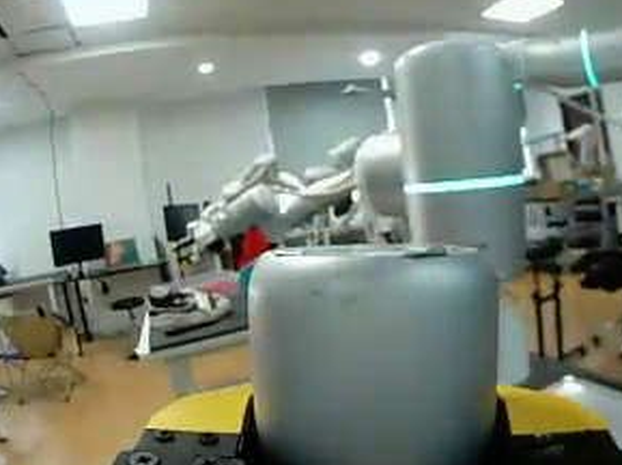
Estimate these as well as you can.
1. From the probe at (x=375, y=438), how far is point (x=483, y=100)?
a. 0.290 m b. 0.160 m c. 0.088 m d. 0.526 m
a
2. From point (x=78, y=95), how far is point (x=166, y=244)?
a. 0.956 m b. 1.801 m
b
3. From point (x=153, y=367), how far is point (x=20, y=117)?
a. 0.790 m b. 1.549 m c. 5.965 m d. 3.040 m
d
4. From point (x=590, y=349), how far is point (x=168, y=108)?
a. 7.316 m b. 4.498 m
b
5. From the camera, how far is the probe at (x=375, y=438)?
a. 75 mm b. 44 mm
a
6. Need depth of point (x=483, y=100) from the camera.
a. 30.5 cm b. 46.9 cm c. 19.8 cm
a
